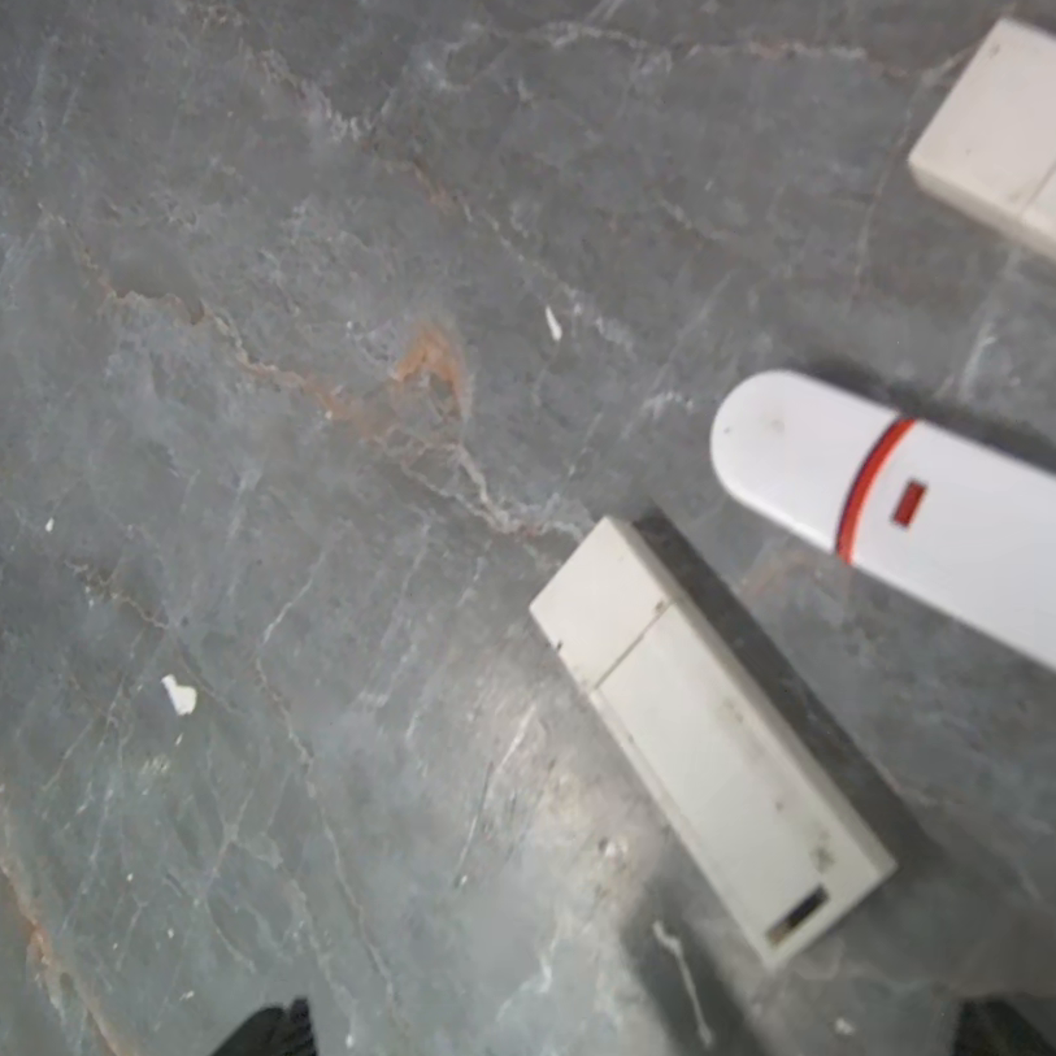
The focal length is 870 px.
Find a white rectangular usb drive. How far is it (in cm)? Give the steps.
Position in the image: (785, 850)
Edges: (563, 565), (837, 920)
Apparent size = sqrt((837 - 563)**2 + (920 - 565)**2) = 448 px
Physical size ~ 5.5 cm
Depth = focal length * physical size / apparent size = 870 * 5.5 / 448 = 10.7 cm
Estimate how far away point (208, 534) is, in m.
0.176
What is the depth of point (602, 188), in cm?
13.6
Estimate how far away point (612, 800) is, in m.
0.124
